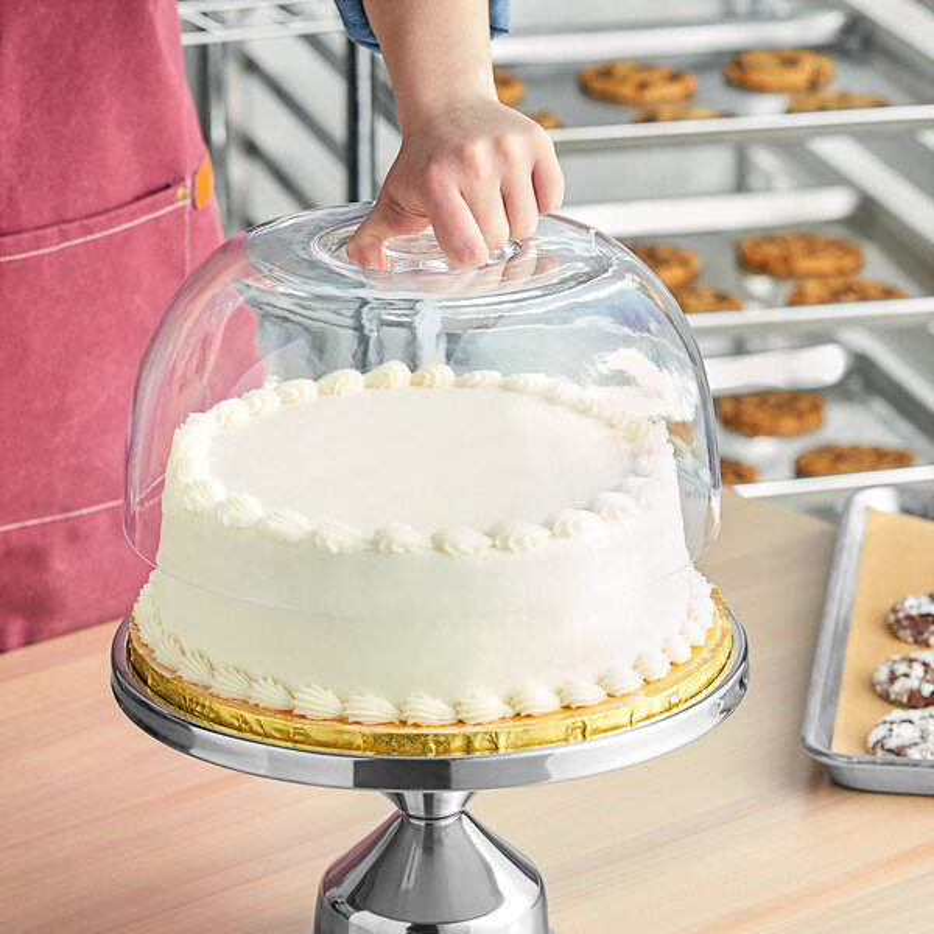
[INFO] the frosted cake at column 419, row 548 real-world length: 0.26 meters.
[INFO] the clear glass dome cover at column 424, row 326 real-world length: 0.29 meters.
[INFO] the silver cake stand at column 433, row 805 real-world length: 0.30 meters.
